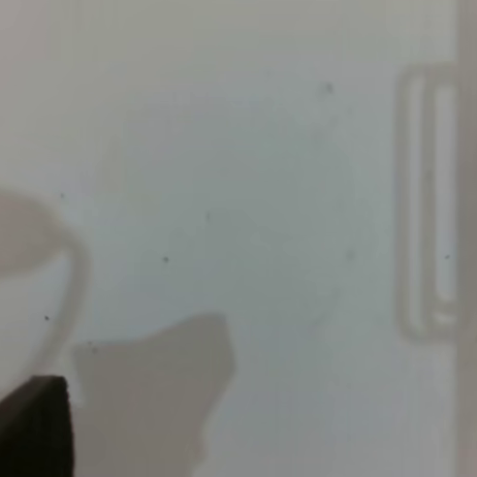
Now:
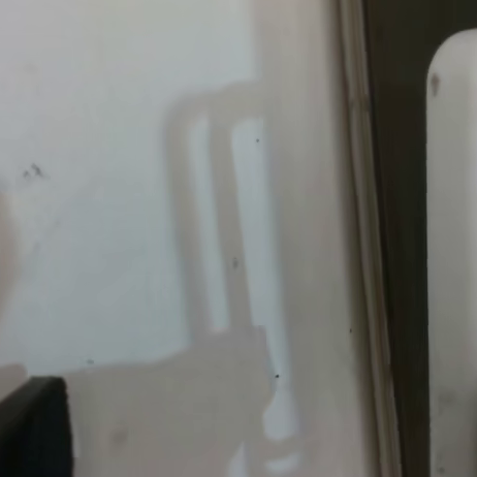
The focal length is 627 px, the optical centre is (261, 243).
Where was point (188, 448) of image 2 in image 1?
[371, 270]
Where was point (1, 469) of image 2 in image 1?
on the gripper
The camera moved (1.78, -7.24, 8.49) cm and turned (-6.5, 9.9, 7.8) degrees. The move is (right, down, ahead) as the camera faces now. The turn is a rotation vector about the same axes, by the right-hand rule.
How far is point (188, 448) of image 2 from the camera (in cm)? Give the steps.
In image 1: (371, 270)
Lens distortion: small
Without the rotation = (371, 270) rotated by (6.5, -9.9, -7.8) degrees = (260, 191)
Shift in y = 191 − 448 = -257 px
Pixels from centre = 191 − 243 = -52 px
Depth = (focal length × move down − pixels from centre × move ahead) / shift = (627 × (-7.24) − (-52) × 8.49) / (-257) = (-4539.48 − (-441.48)) / (-257) = -4098 / (-257) = 15.9 cm
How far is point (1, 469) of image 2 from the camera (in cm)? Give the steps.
In image 1: it moves with the camera, so can't triangulate
Estimated depth ≈ 9.2 cm
